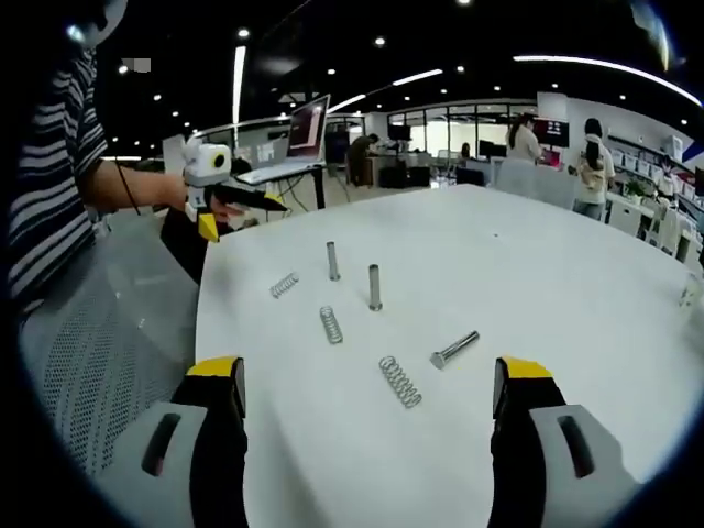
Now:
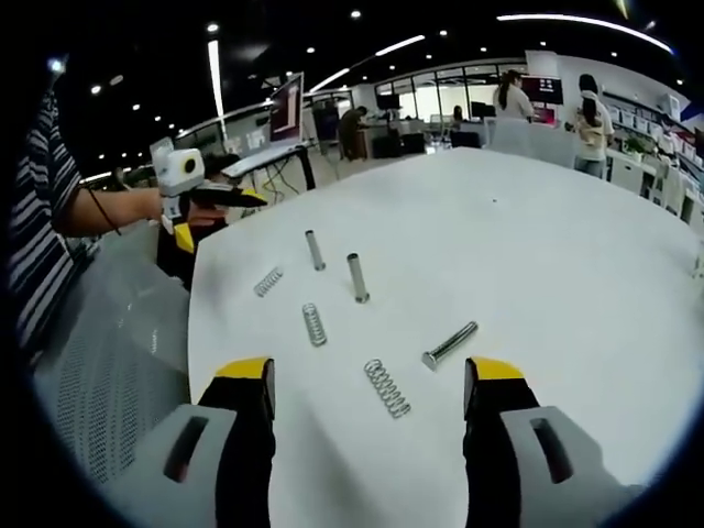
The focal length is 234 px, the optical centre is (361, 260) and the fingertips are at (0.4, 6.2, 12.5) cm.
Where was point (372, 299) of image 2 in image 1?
[384, 308]
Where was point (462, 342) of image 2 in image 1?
[466, 347]
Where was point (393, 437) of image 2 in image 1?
[405, 425]
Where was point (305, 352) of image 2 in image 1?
[322, 348]
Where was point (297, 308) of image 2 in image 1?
[314, 310]
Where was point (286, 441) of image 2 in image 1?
[303, 426]
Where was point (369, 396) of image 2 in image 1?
[383, 388]
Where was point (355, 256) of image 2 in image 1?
[376, 267]
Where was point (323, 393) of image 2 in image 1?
[340, 384]
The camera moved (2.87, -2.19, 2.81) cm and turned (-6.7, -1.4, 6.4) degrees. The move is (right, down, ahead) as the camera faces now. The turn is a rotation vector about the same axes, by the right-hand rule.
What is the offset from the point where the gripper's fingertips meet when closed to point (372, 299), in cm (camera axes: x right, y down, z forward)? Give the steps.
Match in image 1: (384, 308)
Lens distortion: small
Without the rotation = (384, 308) rotated by (6.7, 1.4, -6.4) degrees = (393, 277)
Parallax in y = 277 - 299 = -22 px
Pixels from centre = 277 - 260 = 17 px
Depth = (focal length * move down - pixels from centre * move ahead) / parallax = (234 * (-2.19) - 17 * 2.81) / (-22) = (-512.46 - 47.77) / (-22) = -560.23 / (-22) = 25.5 cm
Right of the camera: about 1.2 cm
Down from the camera: about 4.4 cm
From the fingertips = (right, down, depth) - fingertips = (1.2, 4.4, 25.5) - (0.4, 6.2, 12.5) = (0.8, -1.8, 13.0) cm
Between the fingers? no
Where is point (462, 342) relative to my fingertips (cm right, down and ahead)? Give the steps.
Match in image 1: (466, 347)
Lens distortion: noticeable, but triangulation still works here
Without the rotation = (466, 347) rotated by (6.7, 1.4, -6.4) degrees = (477, 306)
Parallax in y = 306 - 342 = -36 px
Pixels from centre = 306 - 260 = 46 px
Depth = (focal length * move down - pixels from centre * move ahead) / parallax = (234 * (-2.19) - 46 * 2.81) / (-36) = (-512.46 - 129.26) / (-36) = -641.72 / (-36) = 17.8 cm
Right of the camera: about 8.6 cm
Down from the camera: about 7.0 cm
From the fingertips = (right, down, depth) - fingertips = (8.6, 7.0, 17.8) - (0.4, 6.2, 12.5) = (8.2, 0.8, 5.3) cm
Between the fingers? no
